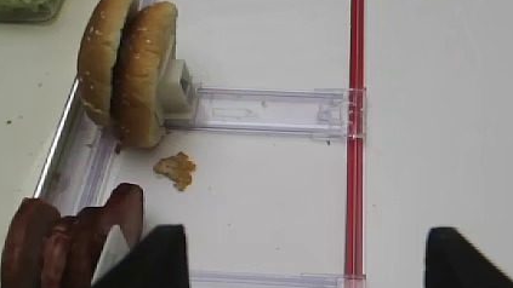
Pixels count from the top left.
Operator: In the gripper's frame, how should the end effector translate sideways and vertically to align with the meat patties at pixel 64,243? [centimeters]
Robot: Left by 11.7 centimeters / down by 9.4 centimeters
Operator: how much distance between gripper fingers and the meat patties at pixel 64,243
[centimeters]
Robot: Approximately 21.1 centimeters
